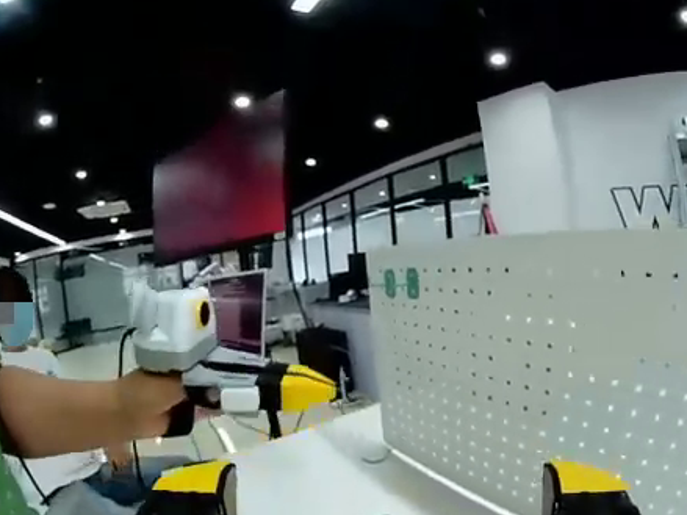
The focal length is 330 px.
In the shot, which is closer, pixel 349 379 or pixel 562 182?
pixel 562 182

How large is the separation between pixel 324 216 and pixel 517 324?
18.931 feet

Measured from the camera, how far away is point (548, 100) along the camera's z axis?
2113 mm

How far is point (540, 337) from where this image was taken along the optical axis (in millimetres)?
285

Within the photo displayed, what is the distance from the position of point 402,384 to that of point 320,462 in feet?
0.739

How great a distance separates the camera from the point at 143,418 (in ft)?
0.780

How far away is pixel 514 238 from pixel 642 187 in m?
2.507

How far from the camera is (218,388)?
0.773 ft

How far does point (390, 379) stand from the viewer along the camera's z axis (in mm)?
517

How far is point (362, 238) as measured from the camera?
5.331m

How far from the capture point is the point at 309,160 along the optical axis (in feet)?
15.634

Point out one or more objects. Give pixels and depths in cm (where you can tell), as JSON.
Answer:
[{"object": "laptop", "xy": [240, 313], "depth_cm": 89.3}, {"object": "plate", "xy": [634, 381], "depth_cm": 19.1}, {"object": "seated person", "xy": [16, 351]}]

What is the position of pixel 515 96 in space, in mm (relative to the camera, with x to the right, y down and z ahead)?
(1399, -1473, 2344)

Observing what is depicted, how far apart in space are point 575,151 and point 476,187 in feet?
4.953

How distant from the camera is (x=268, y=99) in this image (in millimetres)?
712

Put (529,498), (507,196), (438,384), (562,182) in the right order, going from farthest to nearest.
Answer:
(507,196) > (562,182) > (438,384) > (529,498)

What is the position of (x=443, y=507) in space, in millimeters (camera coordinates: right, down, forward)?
(133, 349, 351)

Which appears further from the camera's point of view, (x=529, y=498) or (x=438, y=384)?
(x=438, y=384)
